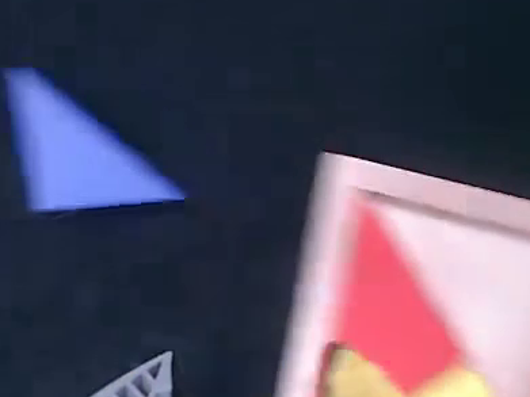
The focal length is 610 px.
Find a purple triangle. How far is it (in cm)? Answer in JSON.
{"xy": [72, 163], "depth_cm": 20.7}
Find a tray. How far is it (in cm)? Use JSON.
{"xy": [445, 197], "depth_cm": 21.6}
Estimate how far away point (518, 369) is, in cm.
22.4
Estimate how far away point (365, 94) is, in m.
0.214
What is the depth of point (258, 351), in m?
0.220
